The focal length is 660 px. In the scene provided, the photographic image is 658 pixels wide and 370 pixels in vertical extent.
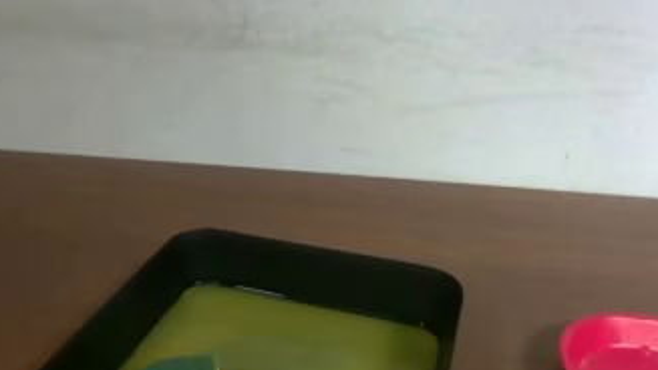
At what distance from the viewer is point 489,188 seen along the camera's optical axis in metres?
0.62

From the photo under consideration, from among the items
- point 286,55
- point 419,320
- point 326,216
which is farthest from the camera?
point 286,55

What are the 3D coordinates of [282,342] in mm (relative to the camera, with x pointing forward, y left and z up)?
(385, 28, -95)

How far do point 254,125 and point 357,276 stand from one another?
0.25m

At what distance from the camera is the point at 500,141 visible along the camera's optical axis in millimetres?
605

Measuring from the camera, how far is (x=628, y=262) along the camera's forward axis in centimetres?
50.4

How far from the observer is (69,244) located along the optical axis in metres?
0.49

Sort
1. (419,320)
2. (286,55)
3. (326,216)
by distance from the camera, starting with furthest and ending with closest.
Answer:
(286,55) → (326,216) → (419,320)

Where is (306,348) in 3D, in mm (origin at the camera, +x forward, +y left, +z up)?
(383, 14, -98)

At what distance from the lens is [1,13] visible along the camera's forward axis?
59.9 centimetres

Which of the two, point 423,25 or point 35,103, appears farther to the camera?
point 35,103

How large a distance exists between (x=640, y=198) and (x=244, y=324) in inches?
15.84

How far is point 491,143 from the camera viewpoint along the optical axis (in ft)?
1.99

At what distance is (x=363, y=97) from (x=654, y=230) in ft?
0.88

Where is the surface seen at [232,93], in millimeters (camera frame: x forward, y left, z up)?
(610, 91, 83)

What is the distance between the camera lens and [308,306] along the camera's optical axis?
42.3cm

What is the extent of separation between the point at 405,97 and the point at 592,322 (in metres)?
0.27

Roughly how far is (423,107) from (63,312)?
0.35 meters

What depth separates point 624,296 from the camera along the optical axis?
1.507ft

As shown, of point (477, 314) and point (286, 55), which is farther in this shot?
point (286, 55)

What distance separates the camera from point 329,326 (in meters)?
0.40

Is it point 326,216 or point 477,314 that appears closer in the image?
point 477,314

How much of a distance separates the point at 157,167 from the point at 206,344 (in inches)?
11.11
